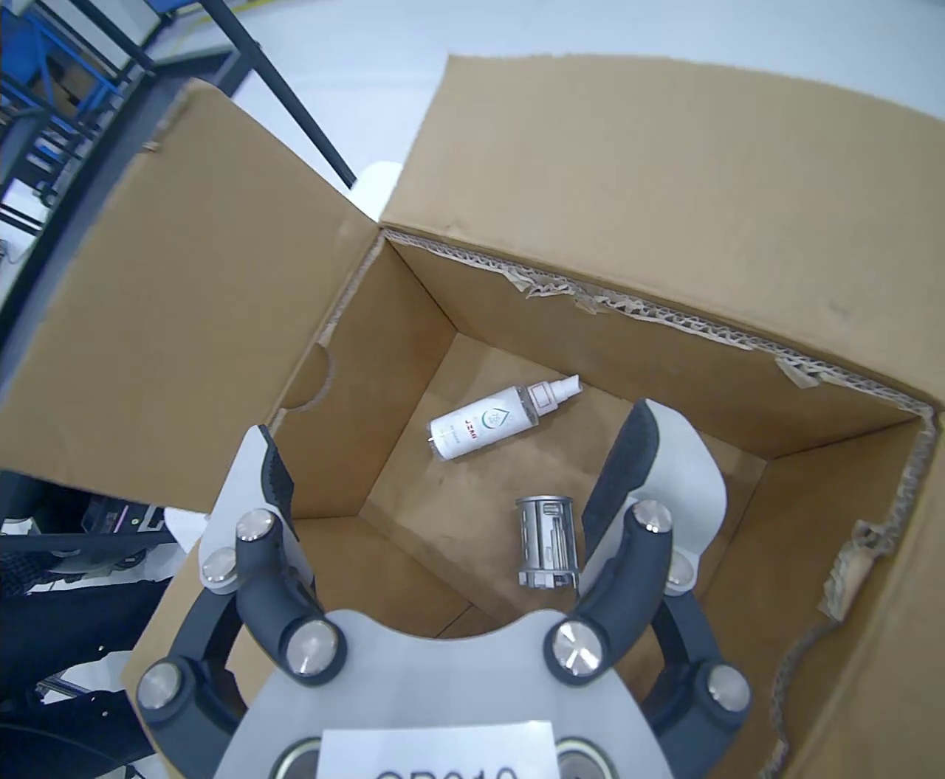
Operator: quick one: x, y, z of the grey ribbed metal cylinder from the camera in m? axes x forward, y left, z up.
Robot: (0.255, -0.060, -0.114)
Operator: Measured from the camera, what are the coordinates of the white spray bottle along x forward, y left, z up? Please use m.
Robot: (0.301, -0.033, -0.029)
